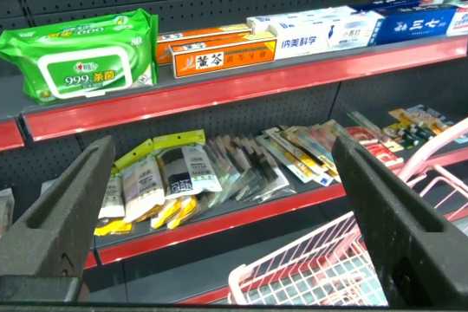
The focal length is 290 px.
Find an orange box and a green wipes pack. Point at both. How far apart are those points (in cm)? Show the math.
Orange box: at (199, 57), depth ≈ 46.1 cm
Green wipes pack: at (84, 57), depth ≈ 37.7 cm
Difference across the image ≈ 15.4 cm
Depth difference = 46.1 - 37.7 = 8.4 cm
Straight-line distance = √(difference across the image² + depth difference²) = √(15.4² + 8.4²) = 17.5 cm
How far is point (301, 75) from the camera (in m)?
0.51
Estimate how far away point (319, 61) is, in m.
0.51
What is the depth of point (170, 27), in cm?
66.8
